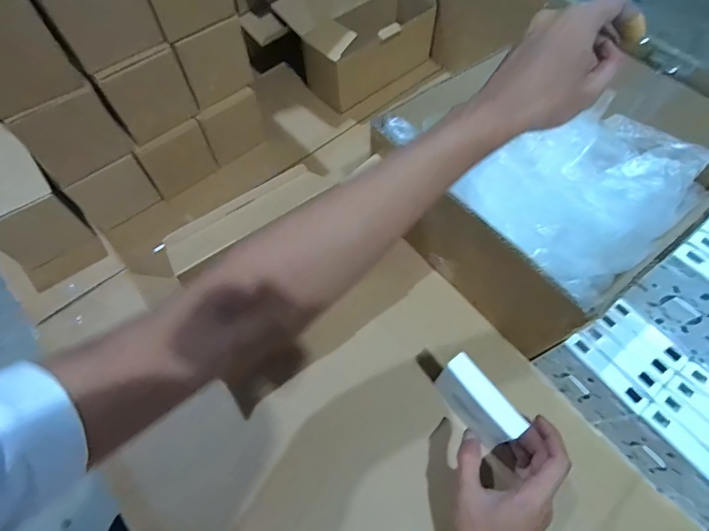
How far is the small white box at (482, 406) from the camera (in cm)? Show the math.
Edge pixels: (446, 364), (515, 440)
Physical span ≈ 10.3 cm
Apparent span = √((515 − 446)² + (440 − 364)²) = 103 px
Focal length ≈ 380 px
Depth = focal length × physical span ÷ apparent span = 380 × 10.3 ÷ 103 = 38.0 cm
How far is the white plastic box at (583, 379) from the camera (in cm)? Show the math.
Edge pixels: (548, 352), (614, 419)
Physical span ≈ 9.8 cm
Apparent span = √((614 − 548)² + (419 − 352)²) = 94 px
Depth = focal length × physical span ÷ apparent span = 380 × 9.8 ÷ 94 = 39.6 cm
